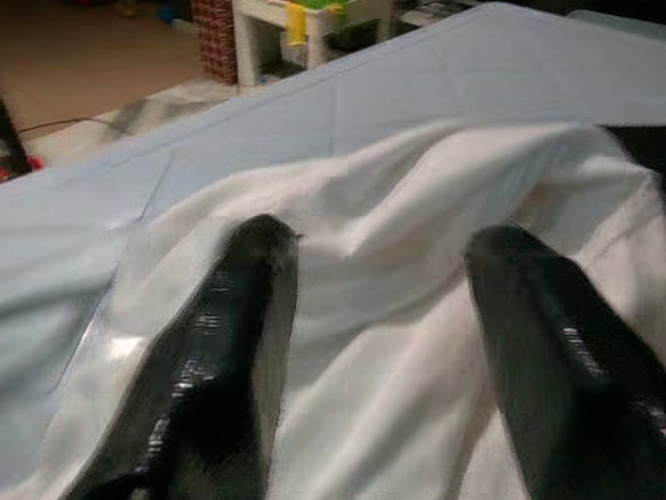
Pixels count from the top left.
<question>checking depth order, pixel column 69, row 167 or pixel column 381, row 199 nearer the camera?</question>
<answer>Between pixel column 69, row 167 and pixel column 381, row 199, the one more in the foreground is pixel column 381, row 199.</answer>
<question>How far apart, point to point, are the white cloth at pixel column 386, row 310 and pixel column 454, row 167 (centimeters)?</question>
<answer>From the white cloth at pixel column 386, row 310 to pixel column 454, row 167 it is 5.3 cm.</answer>
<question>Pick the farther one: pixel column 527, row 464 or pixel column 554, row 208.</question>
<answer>Of the two, pixel column 527, row 464 and pixel column 554, row 208, the farther is pixel column 554, row 208.</answer>
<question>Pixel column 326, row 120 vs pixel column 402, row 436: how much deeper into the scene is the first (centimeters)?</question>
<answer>Compared with pixel column 402, row 436, pixel column 326, row 120 is farther from the lens by 26.3 cm.</answer>
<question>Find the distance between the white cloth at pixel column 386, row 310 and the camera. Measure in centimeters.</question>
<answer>The estimated depth of the white cloth at pixel column 386, row 310 from the camera is 16.0 cm.</answer>
